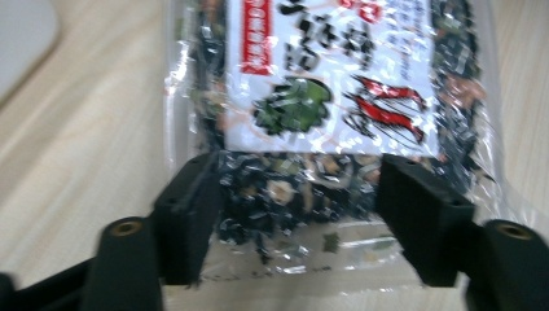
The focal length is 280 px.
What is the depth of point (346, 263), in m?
0.13
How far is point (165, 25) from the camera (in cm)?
15.6
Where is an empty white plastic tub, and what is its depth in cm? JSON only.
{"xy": [20, 39], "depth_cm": 12.3}
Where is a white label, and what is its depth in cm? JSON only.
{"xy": [324, 97], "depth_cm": 13.3}
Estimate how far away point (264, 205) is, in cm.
11.9
